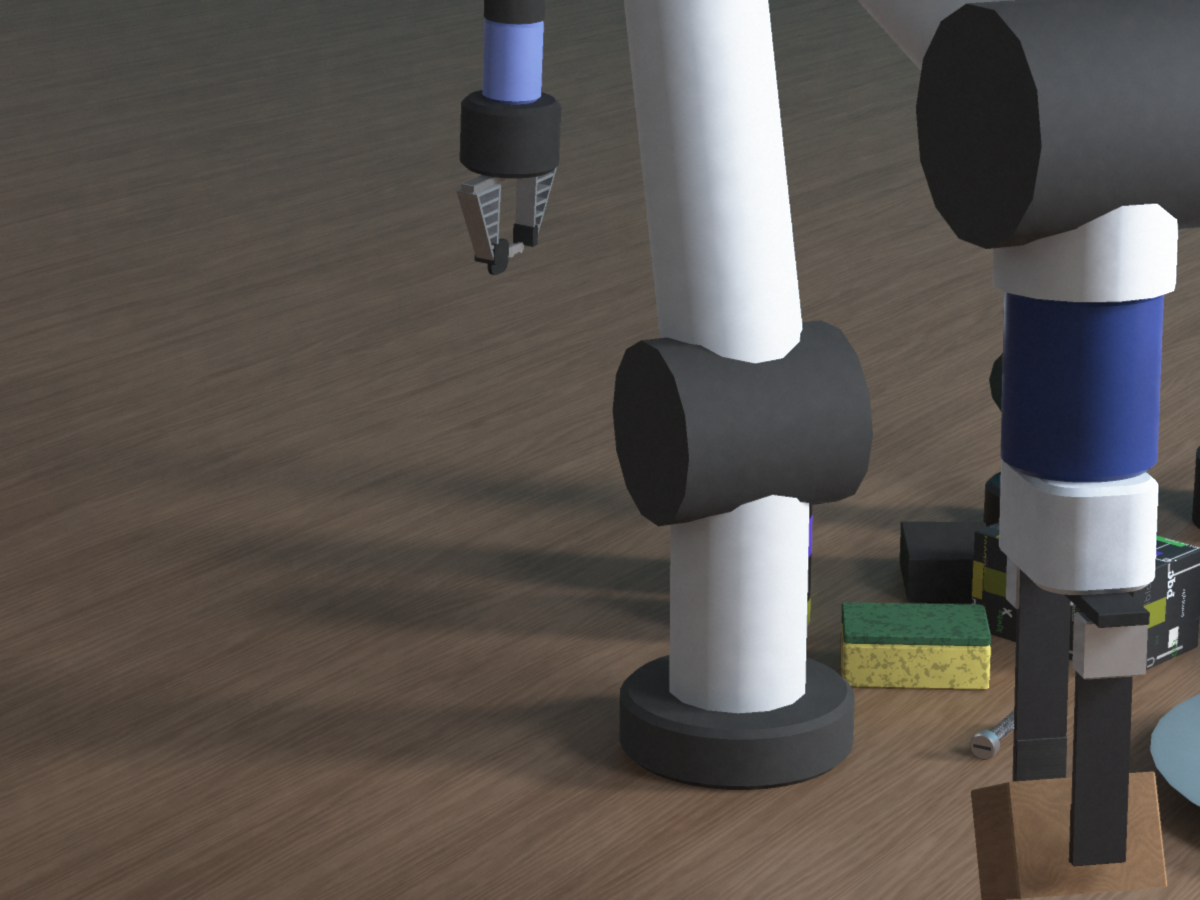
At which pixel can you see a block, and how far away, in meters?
[1040,841], 1.189 meters

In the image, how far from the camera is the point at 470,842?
142.0 cm

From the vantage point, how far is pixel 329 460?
2.052 m

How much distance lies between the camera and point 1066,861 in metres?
1.189

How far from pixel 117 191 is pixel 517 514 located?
1202mm

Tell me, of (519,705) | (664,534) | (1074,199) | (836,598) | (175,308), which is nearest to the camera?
(1074,199)

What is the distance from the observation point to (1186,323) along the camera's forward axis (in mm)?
2437

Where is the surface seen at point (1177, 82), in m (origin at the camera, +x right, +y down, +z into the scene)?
(0.230, -0.146, 1.099)

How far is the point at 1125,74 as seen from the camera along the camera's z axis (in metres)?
1.091

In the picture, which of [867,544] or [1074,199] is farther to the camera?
[867,544]

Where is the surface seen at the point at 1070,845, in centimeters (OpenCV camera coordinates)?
(20.1, 16.9, 117.9)

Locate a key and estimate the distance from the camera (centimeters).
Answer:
(504, 256), 204.4 centimeters

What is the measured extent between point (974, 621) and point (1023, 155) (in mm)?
585

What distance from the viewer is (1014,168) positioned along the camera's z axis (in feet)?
3.599

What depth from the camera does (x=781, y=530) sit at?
57.90 inches

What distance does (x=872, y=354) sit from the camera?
7.672ft

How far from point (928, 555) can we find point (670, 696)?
0.301 m

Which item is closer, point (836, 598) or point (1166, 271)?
point (1166, 271)

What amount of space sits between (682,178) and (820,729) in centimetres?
30.5
